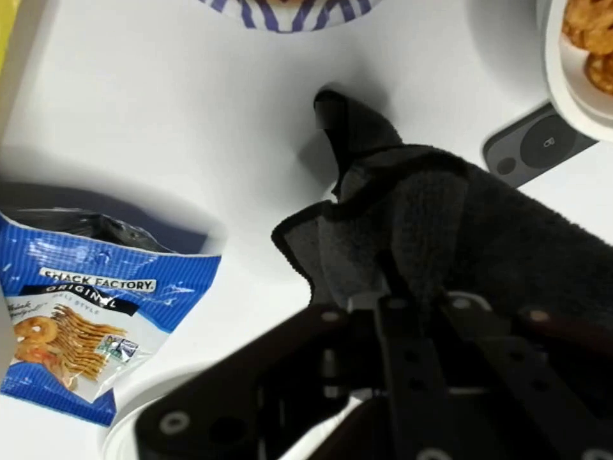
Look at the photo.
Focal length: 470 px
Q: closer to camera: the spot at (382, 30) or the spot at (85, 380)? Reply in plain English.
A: The spot at (382, 30), it seems.
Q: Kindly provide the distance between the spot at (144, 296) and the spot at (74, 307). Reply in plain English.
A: Around 4.1cm.
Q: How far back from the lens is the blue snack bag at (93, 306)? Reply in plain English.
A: Close to 29.4cm.
